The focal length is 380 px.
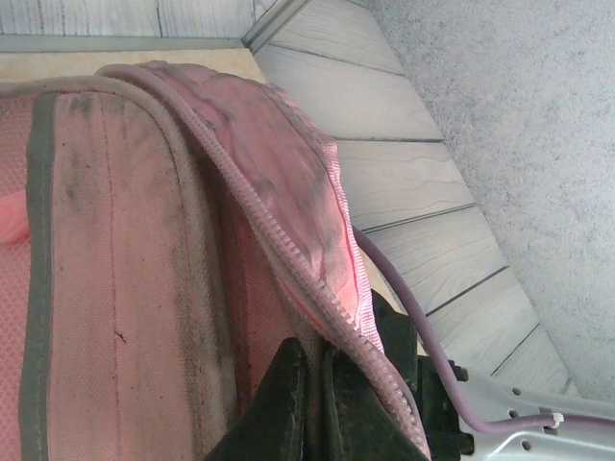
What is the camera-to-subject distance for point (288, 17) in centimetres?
65.7

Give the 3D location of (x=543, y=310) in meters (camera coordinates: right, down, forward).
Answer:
(0.425, 0.143, 0.666)

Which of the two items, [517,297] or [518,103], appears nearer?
[518,103]

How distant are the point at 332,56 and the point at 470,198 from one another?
1.159 feet

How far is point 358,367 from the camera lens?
6.9 centimetres

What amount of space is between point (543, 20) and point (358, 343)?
0.621 m

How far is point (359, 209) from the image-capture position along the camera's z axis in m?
0.730

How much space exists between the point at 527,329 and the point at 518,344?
0.123 ft

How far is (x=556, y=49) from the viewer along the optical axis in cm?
51.0

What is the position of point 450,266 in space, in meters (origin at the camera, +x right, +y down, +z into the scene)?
(0.281, 0.070, 0.727)

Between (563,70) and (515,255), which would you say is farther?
(515,255)

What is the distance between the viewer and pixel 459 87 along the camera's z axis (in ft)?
1.953

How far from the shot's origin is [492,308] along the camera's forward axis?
0.714 metres

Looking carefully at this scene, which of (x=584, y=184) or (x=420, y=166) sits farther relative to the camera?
(x=420, y=166)

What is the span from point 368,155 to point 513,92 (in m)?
0.250

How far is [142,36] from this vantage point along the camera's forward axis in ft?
1.607

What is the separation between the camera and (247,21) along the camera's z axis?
635mm

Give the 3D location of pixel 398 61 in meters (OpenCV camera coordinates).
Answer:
(0.159, -0.287, 0.640)

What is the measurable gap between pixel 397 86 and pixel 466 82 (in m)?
0.115

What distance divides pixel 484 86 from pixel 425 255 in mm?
316

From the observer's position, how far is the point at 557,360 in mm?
689
